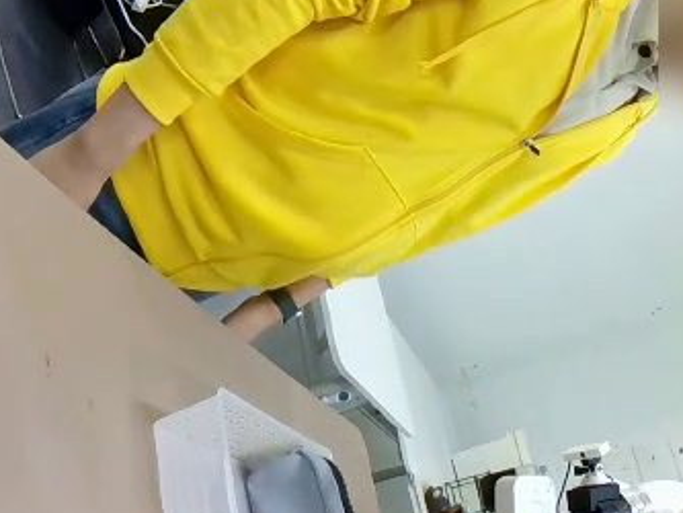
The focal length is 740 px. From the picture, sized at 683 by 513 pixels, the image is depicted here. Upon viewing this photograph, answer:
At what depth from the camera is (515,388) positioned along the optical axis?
343.7 centimetres

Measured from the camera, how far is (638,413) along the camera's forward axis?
3.188 meters

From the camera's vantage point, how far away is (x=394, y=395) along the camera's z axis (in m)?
1.952

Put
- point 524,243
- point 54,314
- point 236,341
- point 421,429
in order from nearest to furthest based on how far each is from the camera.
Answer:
point 54,314, point 236,341, point 421,429, point 524,243

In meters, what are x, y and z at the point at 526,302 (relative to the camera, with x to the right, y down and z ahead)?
(0.848, 0.206, 3.355)

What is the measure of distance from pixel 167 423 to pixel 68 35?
86.05 inches

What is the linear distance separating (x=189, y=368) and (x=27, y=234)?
0.261 metres

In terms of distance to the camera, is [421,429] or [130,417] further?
[421,429]

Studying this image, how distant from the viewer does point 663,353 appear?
3302 millimetres

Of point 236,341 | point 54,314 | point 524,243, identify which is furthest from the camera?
point 524,243

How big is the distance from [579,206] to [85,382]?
106.14 inches

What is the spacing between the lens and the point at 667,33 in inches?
29.55

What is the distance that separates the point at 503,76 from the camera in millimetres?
752

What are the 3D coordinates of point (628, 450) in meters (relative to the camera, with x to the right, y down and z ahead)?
(1.298, 0.859, 3.115)

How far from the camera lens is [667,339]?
3331 mm

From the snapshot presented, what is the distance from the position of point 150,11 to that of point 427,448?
1.496m

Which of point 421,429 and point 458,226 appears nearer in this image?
point 458,226

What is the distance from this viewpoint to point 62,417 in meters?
0.518

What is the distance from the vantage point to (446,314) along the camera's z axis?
11.114ft

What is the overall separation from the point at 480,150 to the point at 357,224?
16.1 cm

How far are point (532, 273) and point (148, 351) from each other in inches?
108.30

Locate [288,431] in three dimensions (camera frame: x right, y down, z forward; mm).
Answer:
(-55, 179, 750)

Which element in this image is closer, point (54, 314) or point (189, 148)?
point (54, 314)
